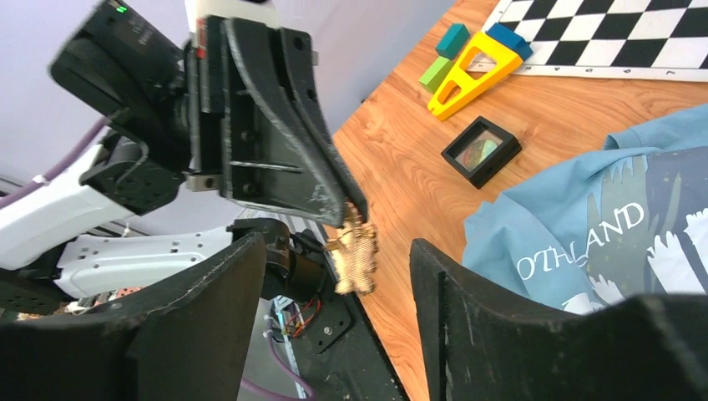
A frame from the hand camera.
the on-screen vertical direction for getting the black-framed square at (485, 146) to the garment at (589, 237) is down
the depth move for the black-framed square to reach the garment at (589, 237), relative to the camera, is closer
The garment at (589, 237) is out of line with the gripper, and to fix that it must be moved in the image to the left.
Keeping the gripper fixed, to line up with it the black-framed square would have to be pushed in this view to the left.
